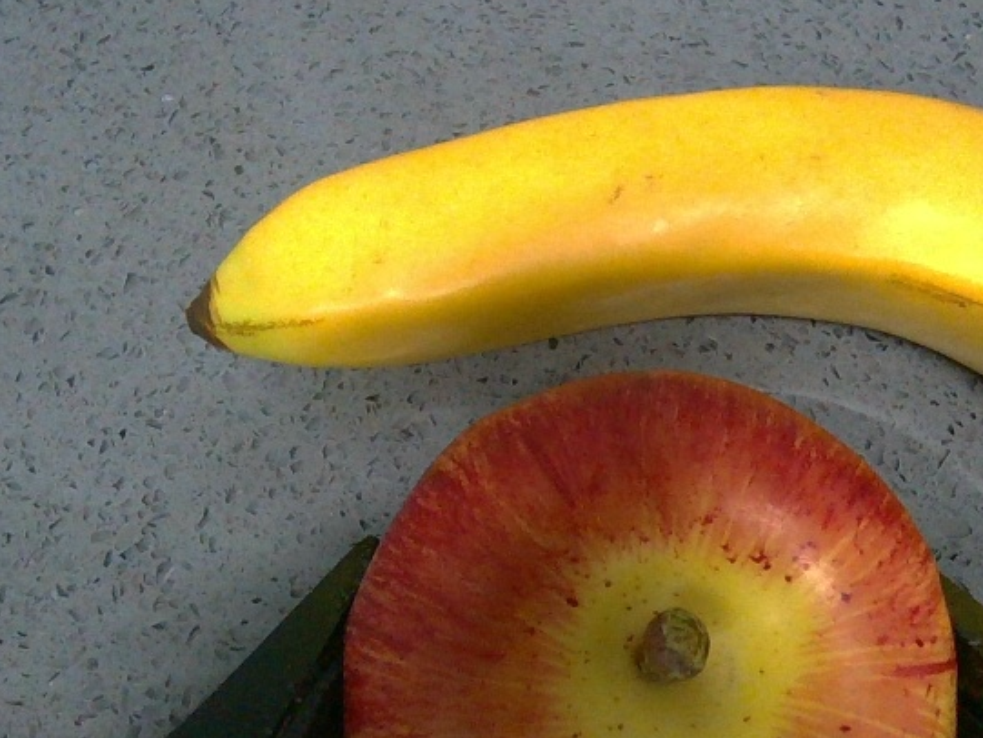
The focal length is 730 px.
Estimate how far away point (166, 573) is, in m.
0.13
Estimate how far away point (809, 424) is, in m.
0.07
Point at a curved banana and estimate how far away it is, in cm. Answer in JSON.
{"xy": [958, 229], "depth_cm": 11.4}
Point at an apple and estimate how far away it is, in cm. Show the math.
Position in the image: (647, 602)
Opposite edges: (357, 598), (942, 598)
Apparent span = 942 - 357 = 585 px
Actual span: about 5.7 cm
Depth = focal length * actual span / apparent span = 730 * 5.7 / 585 = 7.1 cm
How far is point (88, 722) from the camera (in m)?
0.12
